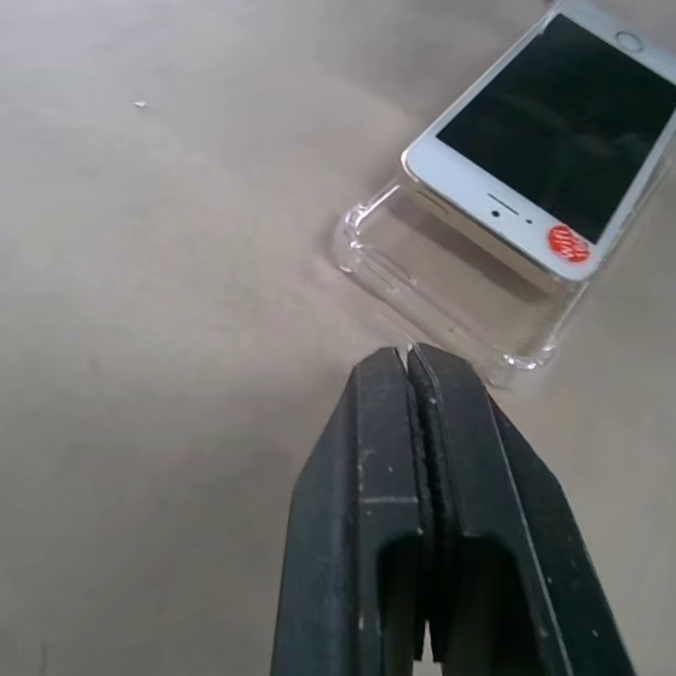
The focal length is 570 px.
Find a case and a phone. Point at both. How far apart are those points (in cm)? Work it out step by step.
Case: at (449, 285), depth ~ 13.5 cm
Phone: at (549, 136), depth ~ 15.1 cm
Difference in the image plane ~ 5.2 cm
Depth difference = 15.1 - 13.5 = 1.6 cm
Straight-line distance = sqrt(difference in the image plane**2 + depth difference**2) = sqrt(5.2**2 + 1.6**2) = 5.4 cm
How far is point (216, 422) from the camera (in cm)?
10.6
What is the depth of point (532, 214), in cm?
13.4
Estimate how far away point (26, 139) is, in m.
0.128
